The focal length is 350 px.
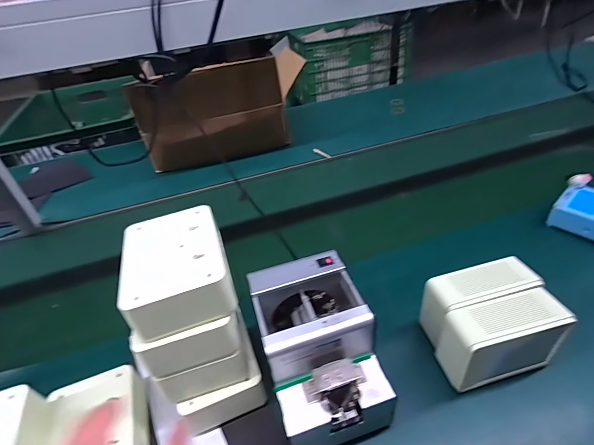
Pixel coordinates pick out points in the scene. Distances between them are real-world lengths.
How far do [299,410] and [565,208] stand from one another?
0.589 m

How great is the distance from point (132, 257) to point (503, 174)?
3.486ft

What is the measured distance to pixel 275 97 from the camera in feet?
3.231

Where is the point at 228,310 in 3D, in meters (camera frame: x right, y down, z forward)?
(-0.071, 0.091, 0.361)

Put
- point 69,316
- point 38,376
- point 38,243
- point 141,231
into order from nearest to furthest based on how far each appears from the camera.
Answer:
point 141,231 < point 38,376 < point 69,316 < point 38,243

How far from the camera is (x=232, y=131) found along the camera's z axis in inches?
38.79

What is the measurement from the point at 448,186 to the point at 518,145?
0.309 m

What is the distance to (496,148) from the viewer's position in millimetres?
1019

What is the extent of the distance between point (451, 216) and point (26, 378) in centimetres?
127.7

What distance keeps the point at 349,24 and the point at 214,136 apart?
1049mm

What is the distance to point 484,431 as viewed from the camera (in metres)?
0.408

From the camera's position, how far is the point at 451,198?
125.7 centimetres

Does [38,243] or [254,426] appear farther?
[38,243]

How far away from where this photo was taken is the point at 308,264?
1.477 feet

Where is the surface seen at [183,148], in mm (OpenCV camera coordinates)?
(-318, -208, 973)

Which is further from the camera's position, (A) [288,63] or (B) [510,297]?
(A) [288,63]

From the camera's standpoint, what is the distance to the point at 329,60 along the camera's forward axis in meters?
1.895

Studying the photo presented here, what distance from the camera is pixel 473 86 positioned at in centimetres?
112.6

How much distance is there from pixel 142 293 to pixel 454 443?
0.386 metres

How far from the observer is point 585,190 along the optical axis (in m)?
0.656

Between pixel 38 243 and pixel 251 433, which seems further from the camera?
pixel 38 243

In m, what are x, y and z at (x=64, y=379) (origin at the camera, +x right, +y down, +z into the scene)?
(-0.364, 0.246, 0.541)

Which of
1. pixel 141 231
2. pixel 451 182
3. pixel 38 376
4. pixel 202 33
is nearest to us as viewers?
pixel 202 33
